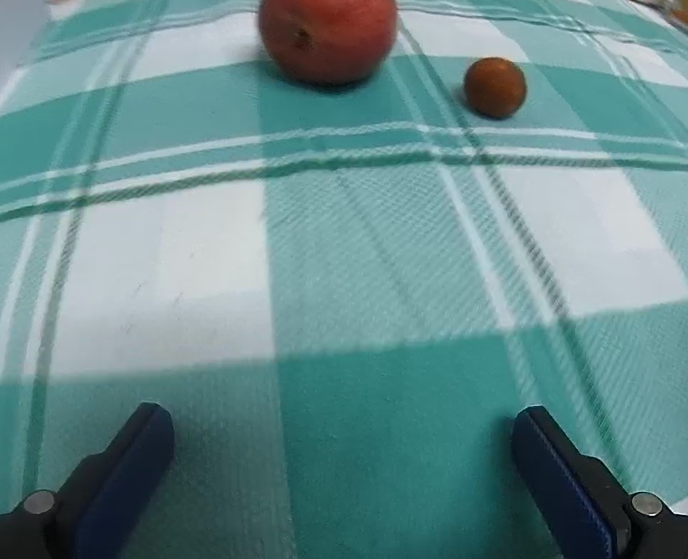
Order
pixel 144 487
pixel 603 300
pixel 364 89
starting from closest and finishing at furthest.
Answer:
pixel 144 487, pixel 603 300, pixel 364 89

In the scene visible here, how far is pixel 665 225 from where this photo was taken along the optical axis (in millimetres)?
166

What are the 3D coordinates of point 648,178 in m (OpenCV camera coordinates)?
(0.155, -0.052, 0.184)

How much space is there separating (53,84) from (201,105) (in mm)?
125

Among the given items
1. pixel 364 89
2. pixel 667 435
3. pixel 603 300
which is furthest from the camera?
pixel 364 89

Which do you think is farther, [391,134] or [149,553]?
[391,134]

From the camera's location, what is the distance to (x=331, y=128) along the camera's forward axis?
7.36 inches

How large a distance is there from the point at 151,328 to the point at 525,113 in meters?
0.199

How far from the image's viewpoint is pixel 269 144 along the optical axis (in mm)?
180

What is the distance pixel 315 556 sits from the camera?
0.094m

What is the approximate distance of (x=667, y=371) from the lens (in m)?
0.124

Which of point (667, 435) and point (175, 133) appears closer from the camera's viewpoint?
point (667, 435)

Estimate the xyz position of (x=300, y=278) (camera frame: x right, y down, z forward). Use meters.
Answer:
(-0.014, 0.000, 0.141)

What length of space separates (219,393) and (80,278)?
0.071 m

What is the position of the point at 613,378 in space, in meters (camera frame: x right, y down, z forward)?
(0.087, 0.032, 0.123)

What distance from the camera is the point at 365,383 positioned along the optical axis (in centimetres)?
12.2

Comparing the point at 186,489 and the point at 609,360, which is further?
the point at 609,360

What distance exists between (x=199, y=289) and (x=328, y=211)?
0.053 meters

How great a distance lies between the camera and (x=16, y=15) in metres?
0.230

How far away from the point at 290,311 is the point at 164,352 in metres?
0.041

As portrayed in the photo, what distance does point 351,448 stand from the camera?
111mm

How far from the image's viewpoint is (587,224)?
0.528 feet

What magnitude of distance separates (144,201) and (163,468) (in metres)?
0.105
